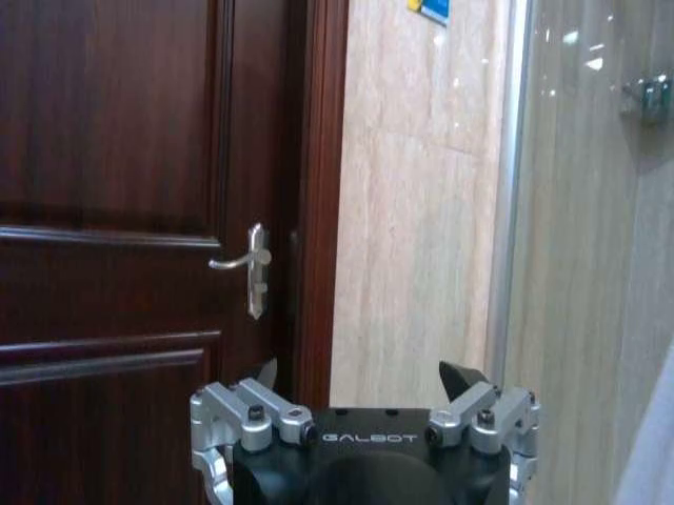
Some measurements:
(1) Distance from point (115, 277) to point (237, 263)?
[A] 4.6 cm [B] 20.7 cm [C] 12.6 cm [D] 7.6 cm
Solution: B
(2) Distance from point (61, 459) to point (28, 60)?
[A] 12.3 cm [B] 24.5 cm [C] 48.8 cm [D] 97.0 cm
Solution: C
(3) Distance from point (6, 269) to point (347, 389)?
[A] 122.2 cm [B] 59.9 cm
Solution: B
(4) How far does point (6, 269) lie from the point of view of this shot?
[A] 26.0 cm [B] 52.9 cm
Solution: B
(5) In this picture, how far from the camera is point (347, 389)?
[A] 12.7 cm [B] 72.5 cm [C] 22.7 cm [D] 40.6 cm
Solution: B
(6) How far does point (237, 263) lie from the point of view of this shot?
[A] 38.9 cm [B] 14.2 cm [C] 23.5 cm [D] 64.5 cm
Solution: D
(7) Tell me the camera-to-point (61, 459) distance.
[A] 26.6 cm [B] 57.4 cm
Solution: B
